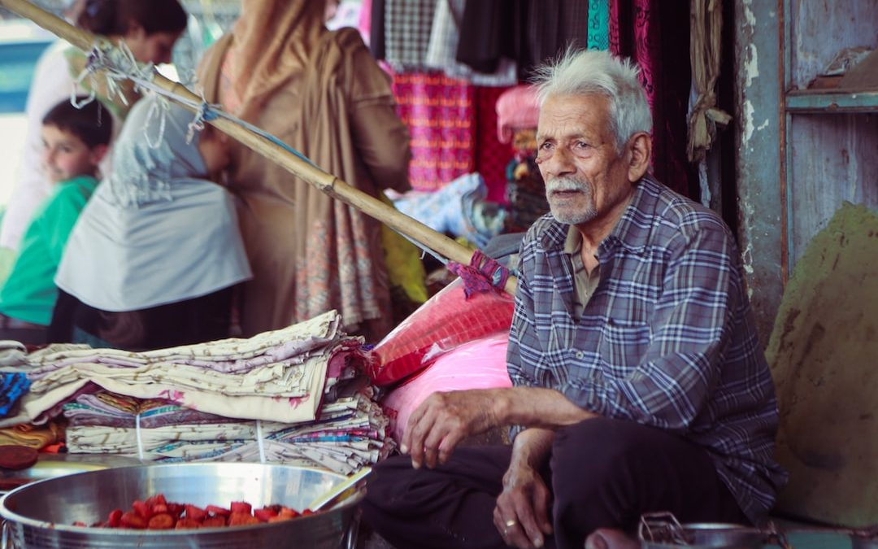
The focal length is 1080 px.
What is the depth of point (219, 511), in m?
2.225
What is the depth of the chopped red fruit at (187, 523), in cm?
212.1
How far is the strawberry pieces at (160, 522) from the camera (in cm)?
210.4
